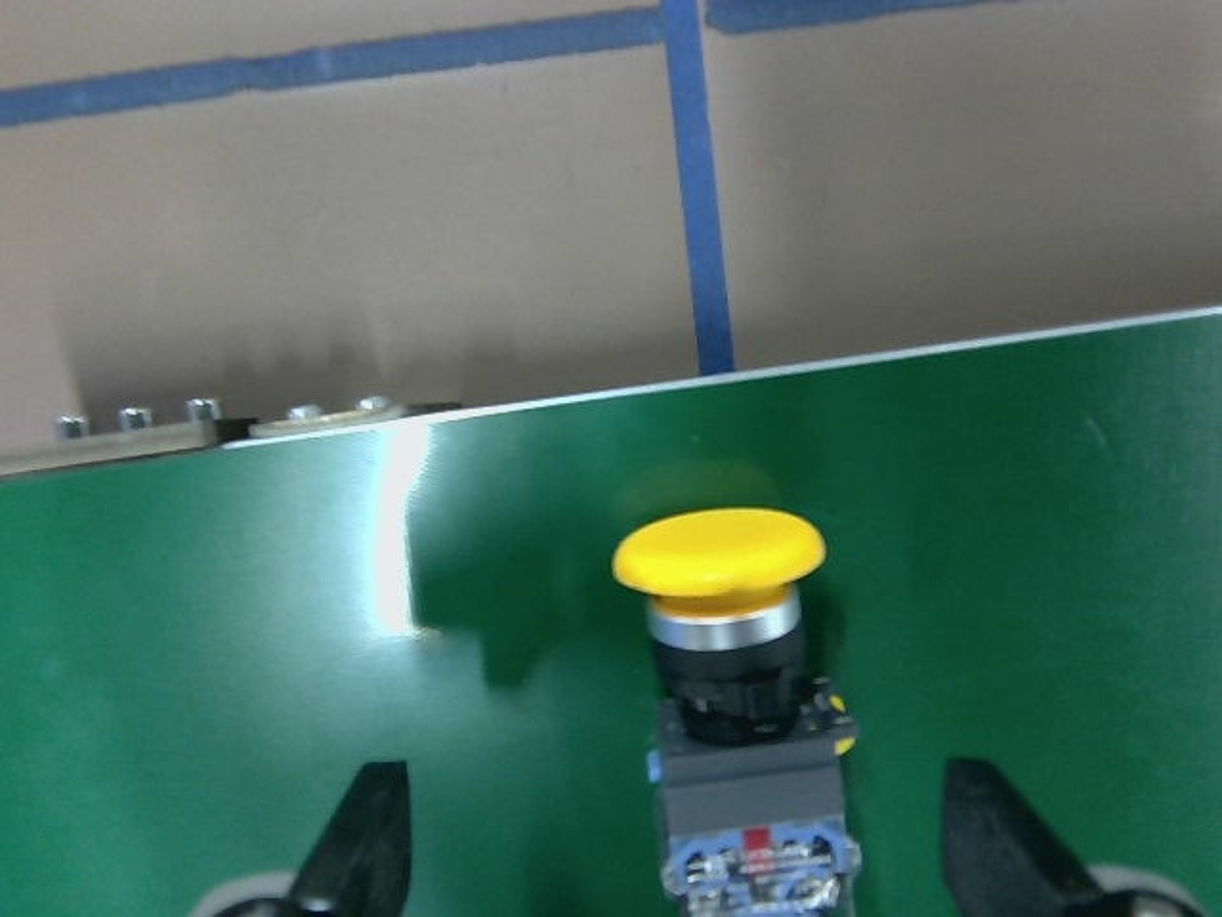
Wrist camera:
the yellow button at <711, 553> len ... 43 mm.
